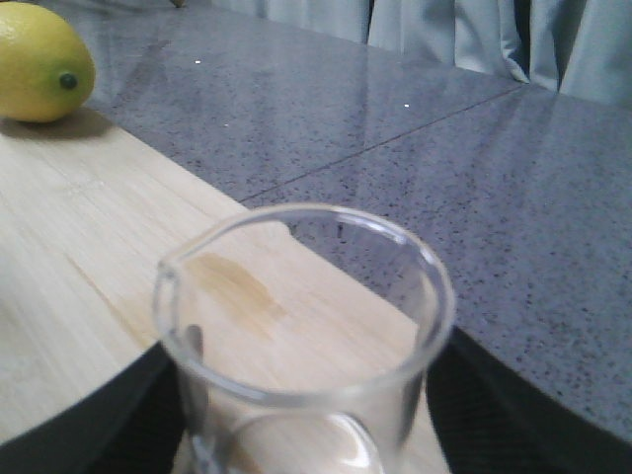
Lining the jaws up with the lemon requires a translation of 13.8 cm left and 6.0 cm up.
